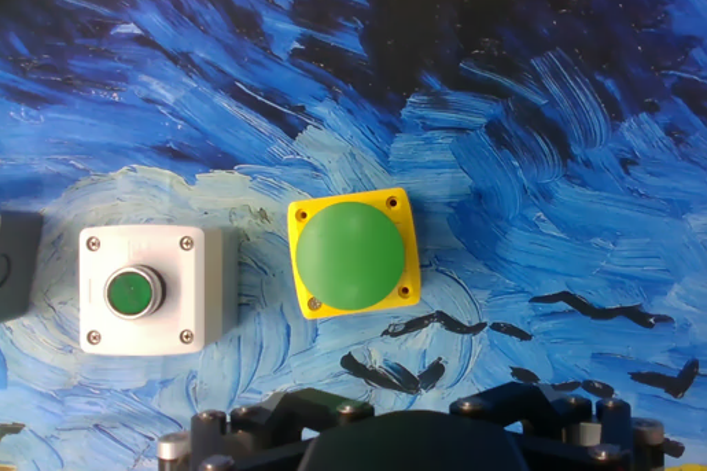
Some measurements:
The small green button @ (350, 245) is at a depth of 34 cm.
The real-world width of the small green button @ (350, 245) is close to 6 cm.
